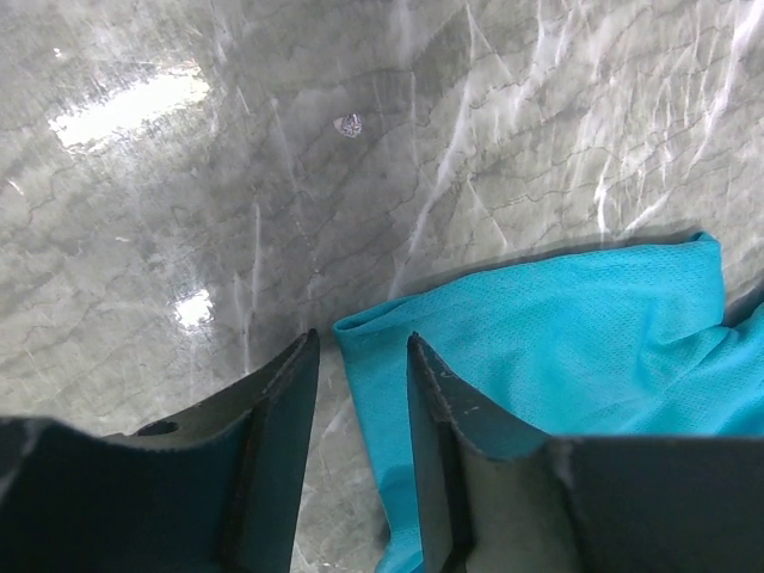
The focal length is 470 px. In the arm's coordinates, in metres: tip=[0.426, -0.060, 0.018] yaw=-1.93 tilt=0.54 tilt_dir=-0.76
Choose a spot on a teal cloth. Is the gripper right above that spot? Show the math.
Teal cloth: at (603, 340)
Spot straight below the gripper: (360, 341)
Offset right in the picture: about 0.092 m
Offset up in the picture: about -0.009 m
Picture right, in the arm's axes = (cos(yaw), sin(yaw)) = (cos(-1.93), sin(-1.93)) = (-0.352, -0.936)
Picture up, in the arm's axes = (-sin(yaw), cos(yaw)) = (0.936, -0.352)
Move = offset right * picture right + offset up * picture up = 0.092 * (-0.352, -0.936) + (-0.009) * (0.936, -0.352) = (-0.041, -0.083) m
Target = tip + move = (0.426, -0.060) + (-0.041, -0.083) = (0.385, -0.143) m
Length of the move = sqrt((-0.041)^2 + (-0.083)^2) = 0.093 m
Lined up (within 0.02 m)? 0.093 >= 0.02, so no
